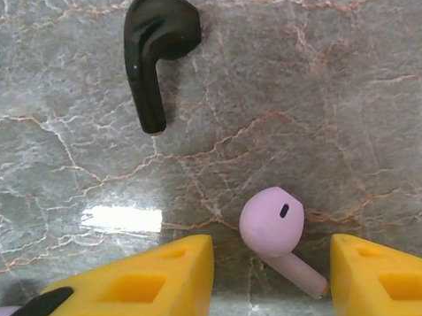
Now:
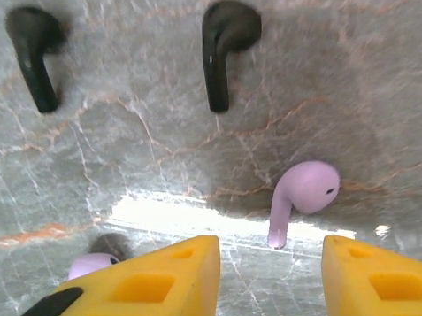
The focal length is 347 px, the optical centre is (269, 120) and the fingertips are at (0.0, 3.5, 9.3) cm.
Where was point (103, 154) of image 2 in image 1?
[15, 183]
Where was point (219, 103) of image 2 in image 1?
[152, 119]
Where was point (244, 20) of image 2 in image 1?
[178, 19]
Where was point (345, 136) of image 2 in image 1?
[307, 158]
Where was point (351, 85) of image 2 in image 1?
[313, 97]
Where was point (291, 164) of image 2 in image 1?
[244, 192]
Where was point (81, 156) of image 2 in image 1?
out of view
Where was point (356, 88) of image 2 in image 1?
[319, 101]
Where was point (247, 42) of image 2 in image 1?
[183, 46]
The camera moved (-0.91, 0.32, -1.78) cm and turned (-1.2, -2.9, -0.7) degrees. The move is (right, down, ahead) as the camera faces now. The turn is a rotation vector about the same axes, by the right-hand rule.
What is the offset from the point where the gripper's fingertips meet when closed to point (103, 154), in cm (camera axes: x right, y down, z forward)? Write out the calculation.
Same point in image 1: (15, 183)
Lens distortion: small
Corrected for the turn = (15, 183) rotated by (1.2, 2.9, 0.7) degrees = (41, 171)
Parallax in x = 41 - 103 = -62 px
Pixels from centre = 41 - 269 = -228 px
Depth = (focal length * move right - pixels from centre * move ahead) / parallax = (347 * (-0.91) - (-228) * (-1.78)) / (-62) = (-315.77 - 405.84) / (-62) = -721.61 / (-62) = 11.6 cm
Right of the camera = (x - centre x) * depth / focal length = (103 - 269) * 11.6 / 347 = -5.5 cm
Down from the camera = (y - centre y) * depth / focal length = (154 - 120) * 11.6 / 347 = 1.1 cm
From the fingertips = (right, down, depth) - fingertips = (-5.5, 1.1, 11.6) - (0.0, 3.5, 9.3) = (-5.5, -2.4, 2.3) cm
Would closing now pinch that exact spot? no
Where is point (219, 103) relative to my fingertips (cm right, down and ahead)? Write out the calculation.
Same point in image 1: (152, 119)
Lens distortion: small
Corrected for the turn = (152, 119) rotated by (1.2, 2.9, 0.7) degrees = (171, 110)
Parallax in x = 171 - 219 = -48 px
Pixels from centre = 171 - 269 = -98 px
Depth = (focal length * move right - pixels from centre * move ahead) / parallax = (347 * (-0.91) - (-98) * (-1.78)) / (-48) = (-315.77 - 174.44) / (-48) = -490.21 / (-48) = 10.2 cm
Right of the camera = (x - centre x) * depth / focal length = (219 - 269) * 10.2 / 347 = -1.5 cm
Down from the camera = (y - centre y) * depth / focal length = (103 - 120) * 10.2 / 347 = -0.5 cm
From the fingertips = (right, down, depth) - fingertips = (-1.5, -0.5, 10.2) - (0.0, 3.5, 9.3) = (-1.5, -4.0, 0.9) cm
Would closing now pinch that exact spot? no
